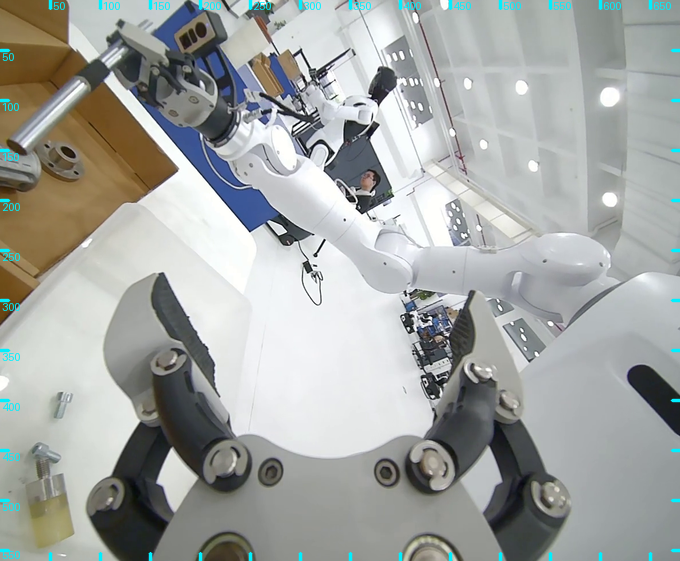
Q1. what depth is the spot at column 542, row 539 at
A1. approximately 5.6 cm

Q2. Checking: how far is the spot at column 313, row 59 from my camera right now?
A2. approximately 545.5 cm

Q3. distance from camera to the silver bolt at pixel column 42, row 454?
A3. approximately 18.2 cm

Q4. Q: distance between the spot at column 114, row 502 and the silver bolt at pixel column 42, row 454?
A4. approximately 23.1 cm

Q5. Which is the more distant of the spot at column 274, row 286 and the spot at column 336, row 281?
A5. the spot at column 336, row 281

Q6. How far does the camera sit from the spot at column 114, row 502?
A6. approximately 5.8 cm

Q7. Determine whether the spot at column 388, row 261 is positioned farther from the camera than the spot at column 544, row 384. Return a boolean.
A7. true

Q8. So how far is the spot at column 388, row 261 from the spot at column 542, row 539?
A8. approximately 46.3 cm

